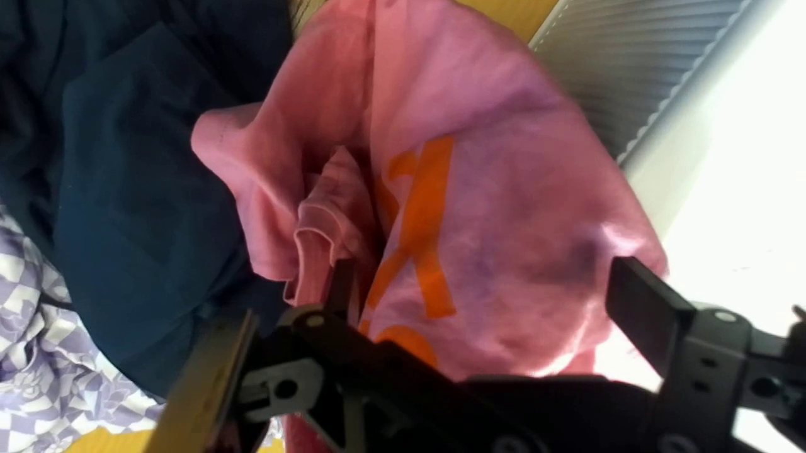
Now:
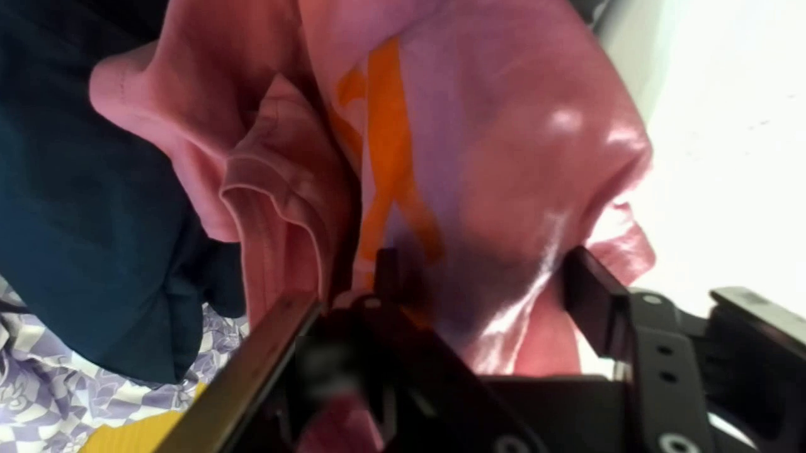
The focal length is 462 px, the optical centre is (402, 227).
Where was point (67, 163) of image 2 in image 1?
[153, 187]
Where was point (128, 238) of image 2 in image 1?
[182, 259]
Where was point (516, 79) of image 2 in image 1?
[546, 195]
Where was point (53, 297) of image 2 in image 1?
[100, 299]
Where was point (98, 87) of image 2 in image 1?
[200, 133]
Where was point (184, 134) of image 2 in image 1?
[260, 182]
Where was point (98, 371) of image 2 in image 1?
[117, 375]
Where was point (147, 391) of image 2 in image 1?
[152, 404]
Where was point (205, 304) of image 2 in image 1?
hidden
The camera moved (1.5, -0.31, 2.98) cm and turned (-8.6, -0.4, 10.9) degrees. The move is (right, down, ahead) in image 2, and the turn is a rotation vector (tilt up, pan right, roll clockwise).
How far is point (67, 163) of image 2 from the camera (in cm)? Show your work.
Match in image 1: (153, 187)
Lens distortion: small
Corrected for the turn = (153, 187) rotated by (8.6, 0.4, -10.9) degrees = (143, 165)
Shift in x = 143 - 67 = 76 px
Pixels from centre = 143 - 402 = -259 px
Depth = (focal length · move right - pixels from centre · move ahead) / shift = (462 · 1.5 - (-259) · 2.98) / 76 = (693 - (-771.82)) / 76 = 1464.82 / 76 = 19.3 cm
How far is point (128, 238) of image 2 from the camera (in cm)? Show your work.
Match in image 1: (182, 259)
Lens distortion: small
Corrected for the turn = (182, 259) rotated by (8.6, 0.4, -10.9) degrees = (191, 230)
Shift in x = 191 - 128 = 63 px
Pixels from centre = 191 - 402 = -211 px
Depth = (focal length · move right - pixels from centre · move ahead) / shift = (462 · 1.5 - (-211) · 2.98) / 63 = (693 - (-628.78)) / 63 = 1321.78 / 63 = 21.0 cm
